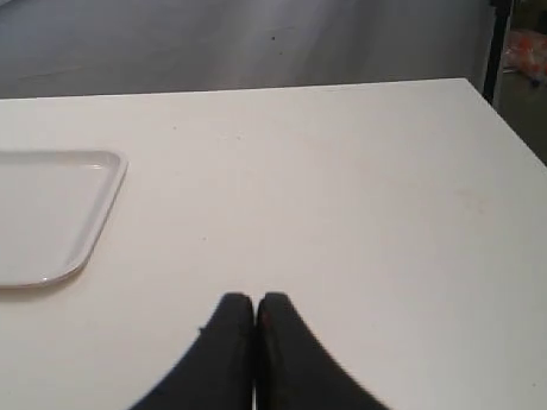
distance to the spot at x=532, y=24 minus distance to the spot at x=479, y=393 (millimeters): 3209
the spot at x=492, y=225 observed depth (millimeters): 499
farthest of the spot at x=366, y=117 and the spot at x=215, y=334: spot at x=366, y=117
the spot at x=237, y=153 camera range (millimeters): 606
lens-to-spot at x=220, y=61 distance (millimeters): 1345
the spot at x=220, y=61–the spot at x=492, y=225 distance (millimeters): 964
